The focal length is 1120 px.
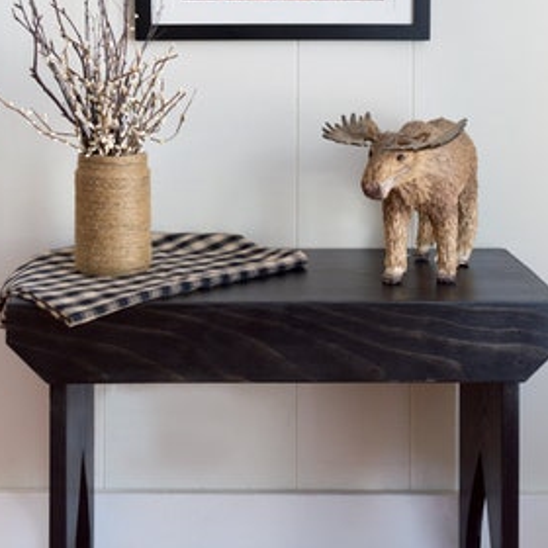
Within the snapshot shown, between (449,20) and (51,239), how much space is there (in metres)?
0.97

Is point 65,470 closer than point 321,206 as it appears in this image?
Yes

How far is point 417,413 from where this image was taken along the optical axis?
2.47 m

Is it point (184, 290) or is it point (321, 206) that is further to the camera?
point (321, 206)

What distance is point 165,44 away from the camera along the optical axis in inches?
92.8

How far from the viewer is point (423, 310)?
196 cm

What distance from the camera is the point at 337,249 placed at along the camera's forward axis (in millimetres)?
2408

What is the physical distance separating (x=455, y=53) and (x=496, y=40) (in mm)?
92

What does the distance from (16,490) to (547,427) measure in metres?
1.16

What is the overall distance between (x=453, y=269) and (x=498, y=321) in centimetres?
17

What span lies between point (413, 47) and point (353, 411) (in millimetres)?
796

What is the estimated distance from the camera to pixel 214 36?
233cm

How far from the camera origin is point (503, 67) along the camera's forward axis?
236 cm

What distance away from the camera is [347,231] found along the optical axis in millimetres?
2420

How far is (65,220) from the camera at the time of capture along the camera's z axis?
241cm

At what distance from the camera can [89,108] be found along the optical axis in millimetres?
2067

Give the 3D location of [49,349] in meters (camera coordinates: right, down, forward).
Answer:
(-0.39, 0.13, 1.96)

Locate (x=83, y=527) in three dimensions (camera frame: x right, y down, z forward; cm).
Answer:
(-40, 52, 239)

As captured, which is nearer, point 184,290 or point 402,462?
point 184,290

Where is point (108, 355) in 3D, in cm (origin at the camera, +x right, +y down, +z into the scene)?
(-28, 14, 196)

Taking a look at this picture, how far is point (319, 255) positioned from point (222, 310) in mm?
441
